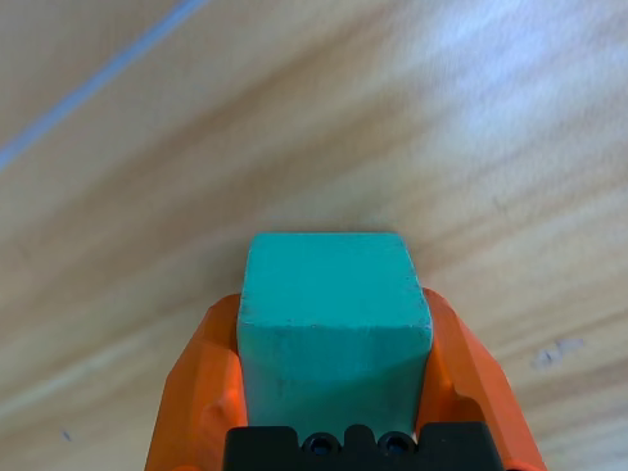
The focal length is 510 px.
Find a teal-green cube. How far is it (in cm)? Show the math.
Location: (334, 315)
Endpoints: (238, 336), (432, 336)
Span in the image = 432 - 238 = 194 px
Real span ≈ 4.1 cm
Depth = focal length × real span / span in the image = 510 × 4.1 / 194 = 10.8 cm
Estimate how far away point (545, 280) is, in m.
0.145
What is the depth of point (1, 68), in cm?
12.0
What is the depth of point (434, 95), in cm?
11.7
